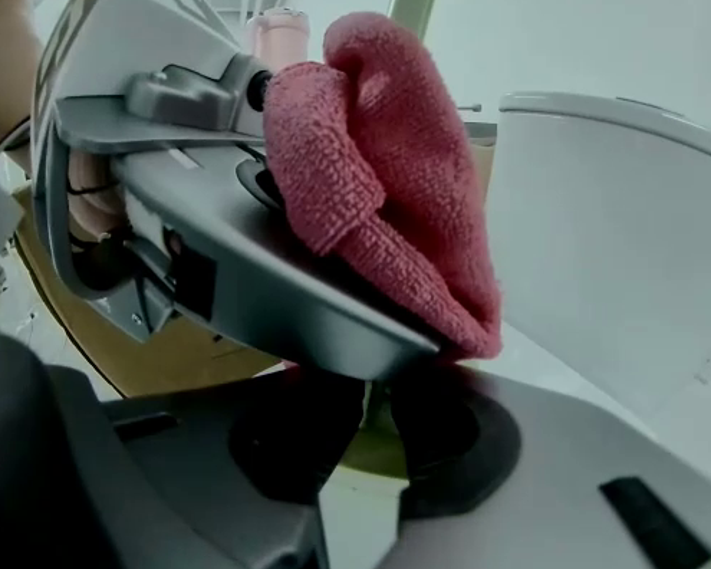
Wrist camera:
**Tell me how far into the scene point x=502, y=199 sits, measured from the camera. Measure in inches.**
9.5 inches

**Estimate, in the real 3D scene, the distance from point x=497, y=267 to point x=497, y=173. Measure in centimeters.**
13.8 centimeters

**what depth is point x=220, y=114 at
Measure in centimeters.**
7.8 centimeters

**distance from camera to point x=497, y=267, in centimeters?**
28.2 centimeters

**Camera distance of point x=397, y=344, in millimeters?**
71 millimeters

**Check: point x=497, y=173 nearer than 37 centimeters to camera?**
yes

